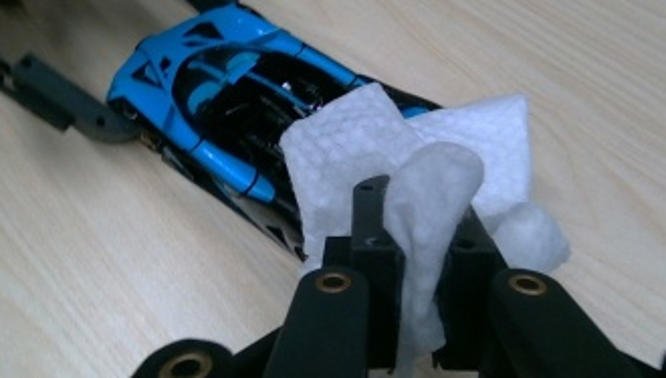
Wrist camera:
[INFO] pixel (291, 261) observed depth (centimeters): 15
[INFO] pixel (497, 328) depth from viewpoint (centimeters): 6
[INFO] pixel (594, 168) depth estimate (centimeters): 16
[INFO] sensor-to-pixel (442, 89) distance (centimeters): 18
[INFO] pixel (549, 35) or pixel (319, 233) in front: pixel (319, 233)
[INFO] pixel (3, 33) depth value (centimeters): 21
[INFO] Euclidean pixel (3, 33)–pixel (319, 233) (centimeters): 21
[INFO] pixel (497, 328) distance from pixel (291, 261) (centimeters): 9
